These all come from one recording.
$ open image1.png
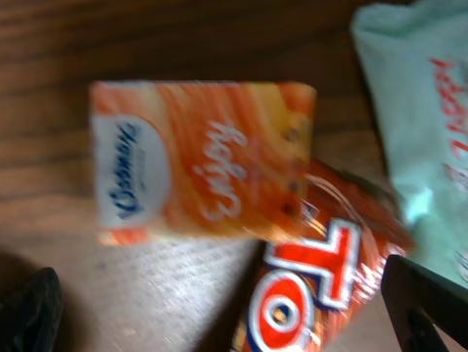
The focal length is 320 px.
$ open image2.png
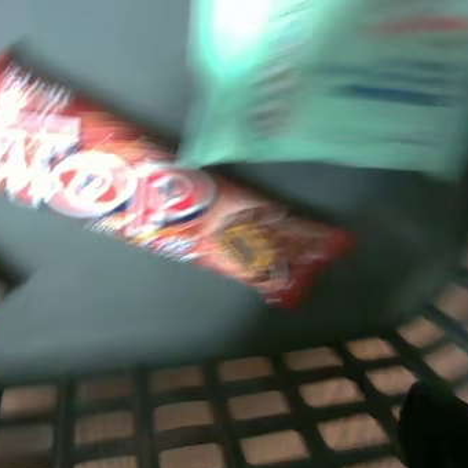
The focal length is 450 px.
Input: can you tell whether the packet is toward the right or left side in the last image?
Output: left
